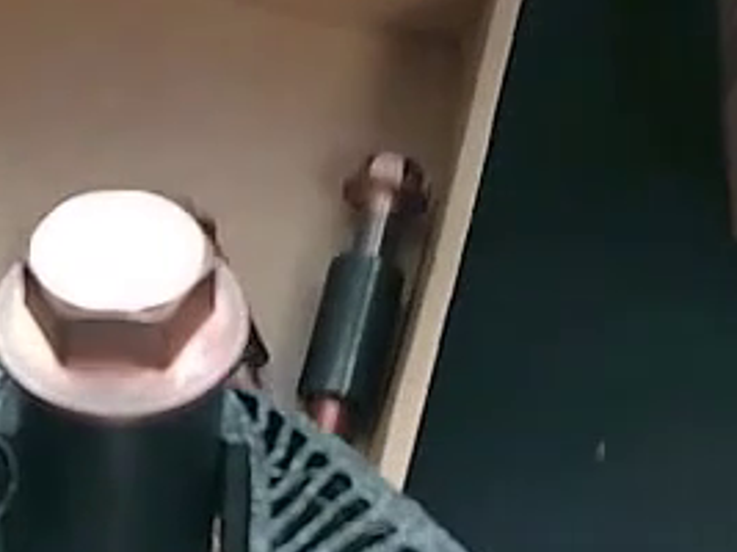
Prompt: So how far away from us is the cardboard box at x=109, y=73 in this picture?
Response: Around 13.4 inches.

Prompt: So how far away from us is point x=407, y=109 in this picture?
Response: Around 13.4 inches.

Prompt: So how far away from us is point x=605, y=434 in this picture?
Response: Around 12.2 inches.

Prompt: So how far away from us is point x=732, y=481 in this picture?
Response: Around 12.1 inches.

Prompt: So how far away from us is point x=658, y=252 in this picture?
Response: Around 13.1 inches.

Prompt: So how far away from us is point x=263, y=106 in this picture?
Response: Around 13.3 inches.

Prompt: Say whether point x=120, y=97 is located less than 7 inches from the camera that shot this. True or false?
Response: False.

